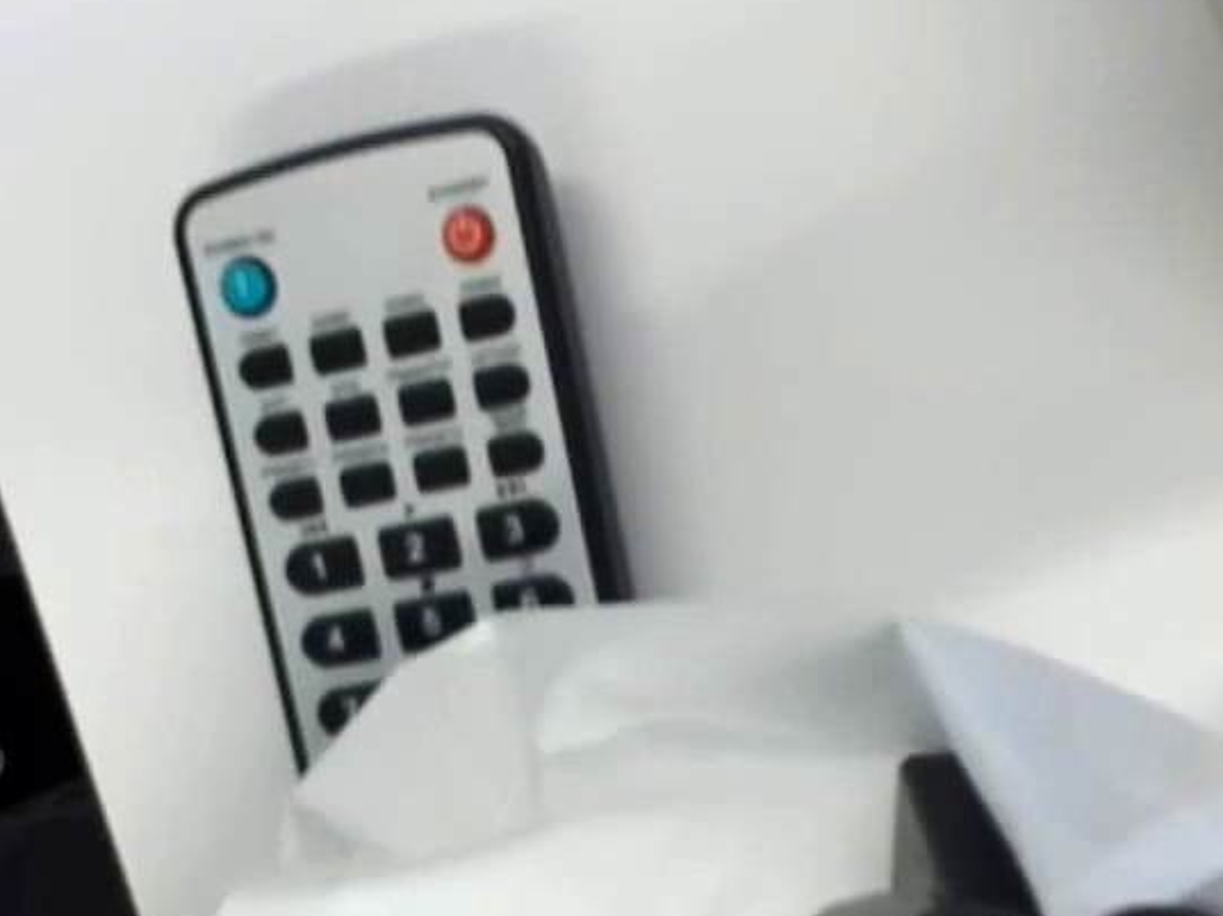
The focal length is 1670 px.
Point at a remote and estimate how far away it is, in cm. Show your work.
Location: (374, 247)
Edges: (232, 474), (589, 393)
Span in pixels = sqrt((589 - 232)^2 + (474 - 393)^2) = 366 px
Real span ≈ 5.0 cm
Distance from the camera = focal length * real span / span in pixels = 1670 * 5.0 / 366 = 22.8 cm
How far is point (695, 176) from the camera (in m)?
0.229
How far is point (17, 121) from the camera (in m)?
0.245
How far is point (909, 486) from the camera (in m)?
0.231
